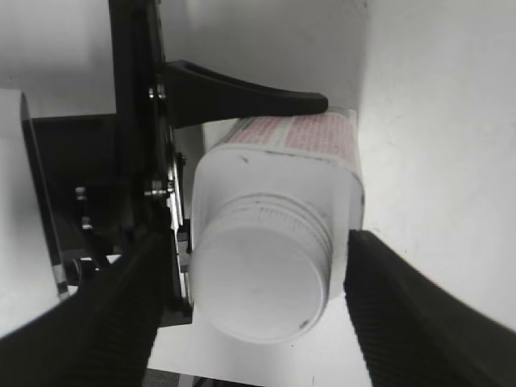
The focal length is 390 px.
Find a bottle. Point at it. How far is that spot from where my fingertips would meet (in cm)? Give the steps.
Where the fingertips would meet: pixel (256, 261), depth ≈ 12.1 cm
Bottle: pixel (278, 201), depth ≈ 11.5 cm
Forward = object depth - fingertip depth = 11.5 - 12.1 = -0.6 cm
Right of the fingertips ≈ 0.7 cm
Down from the fingertips ≈ -1.9 cm
Distance = √(forward² + right² + down²) = √((-0.6)² + 0.7² + (-1.9)²) = 2.1 cm
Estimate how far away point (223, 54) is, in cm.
20.2
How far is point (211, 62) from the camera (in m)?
0.205
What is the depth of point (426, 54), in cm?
18.4
